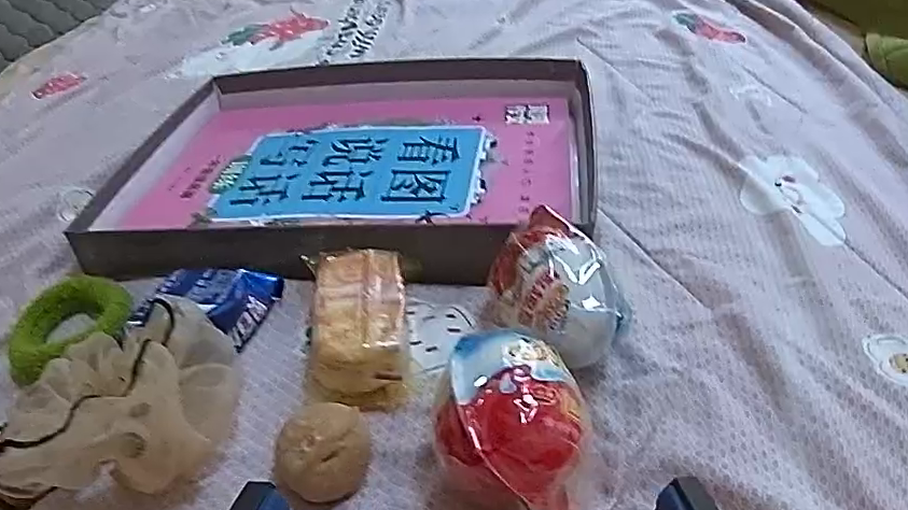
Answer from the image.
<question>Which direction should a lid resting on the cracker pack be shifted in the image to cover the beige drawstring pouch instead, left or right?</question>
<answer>Left.</answer>
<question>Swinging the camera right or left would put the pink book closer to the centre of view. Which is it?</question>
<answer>Left.</answer>
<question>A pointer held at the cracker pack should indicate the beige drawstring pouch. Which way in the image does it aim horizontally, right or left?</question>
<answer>Left.</answer>
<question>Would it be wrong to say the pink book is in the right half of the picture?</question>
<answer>Yes.</answer>
